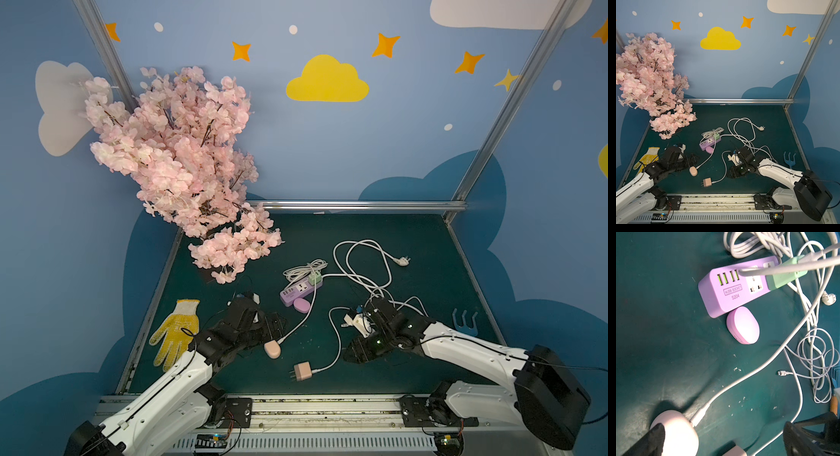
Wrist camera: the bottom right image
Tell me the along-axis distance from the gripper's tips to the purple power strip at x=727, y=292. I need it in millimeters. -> 111 mm forward.
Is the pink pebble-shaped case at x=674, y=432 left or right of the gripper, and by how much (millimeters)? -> 50 mm left, approximately.
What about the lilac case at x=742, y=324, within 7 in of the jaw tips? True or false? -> True
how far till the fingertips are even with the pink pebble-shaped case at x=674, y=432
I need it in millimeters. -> 19 mm or so.
